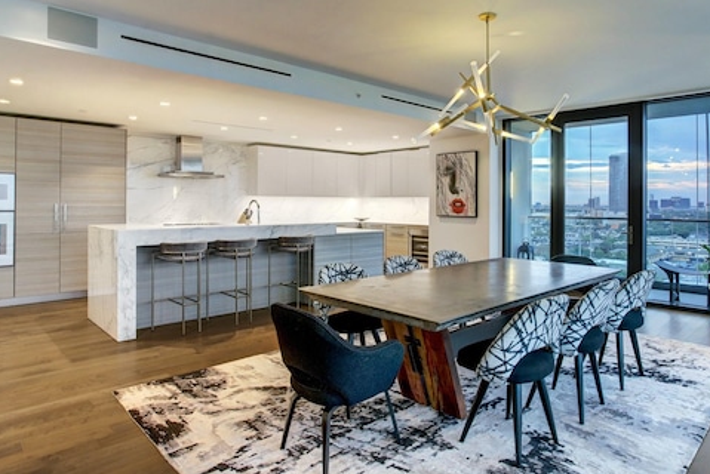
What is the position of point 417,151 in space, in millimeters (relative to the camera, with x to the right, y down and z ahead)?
(1140, -1555, 8265)

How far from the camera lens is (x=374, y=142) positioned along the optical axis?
792cm

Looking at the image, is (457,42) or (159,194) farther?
(159,194)

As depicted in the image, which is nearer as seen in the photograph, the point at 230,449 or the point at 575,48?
the point at 230,449

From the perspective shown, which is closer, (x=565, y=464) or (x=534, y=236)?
(x=565, y=464)

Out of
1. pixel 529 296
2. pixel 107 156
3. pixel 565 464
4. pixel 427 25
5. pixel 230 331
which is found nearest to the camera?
pixel 565 464

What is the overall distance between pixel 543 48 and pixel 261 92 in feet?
8.52

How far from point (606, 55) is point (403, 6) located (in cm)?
209

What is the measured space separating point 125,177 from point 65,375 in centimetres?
369

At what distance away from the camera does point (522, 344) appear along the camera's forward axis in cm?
231

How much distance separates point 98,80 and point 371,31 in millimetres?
2466

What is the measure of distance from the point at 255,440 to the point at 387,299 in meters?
1.07

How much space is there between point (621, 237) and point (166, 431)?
5.47m

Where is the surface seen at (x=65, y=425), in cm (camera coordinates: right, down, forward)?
(-170, 111, 300)

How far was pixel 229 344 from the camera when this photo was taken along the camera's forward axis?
4527 mm

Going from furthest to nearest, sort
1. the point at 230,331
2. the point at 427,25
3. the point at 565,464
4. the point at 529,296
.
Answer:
the point at 230,331
the point at 427,25
the point at 529,296
the point at 565,464

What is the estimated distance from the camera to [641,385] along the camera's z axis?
10.7 feet

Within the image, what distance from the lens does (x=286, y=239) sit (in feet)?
18.4

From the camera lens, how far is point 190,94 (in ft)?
15.0

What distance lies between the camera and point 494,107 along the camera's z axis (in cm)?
314

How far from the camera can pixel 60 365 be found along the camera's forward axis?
13.3ft

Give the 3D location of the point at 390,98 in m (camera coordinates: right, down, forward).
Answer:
(0.42, -1.61, 5.27)

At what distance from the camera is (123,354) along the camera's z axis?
14.1 ft
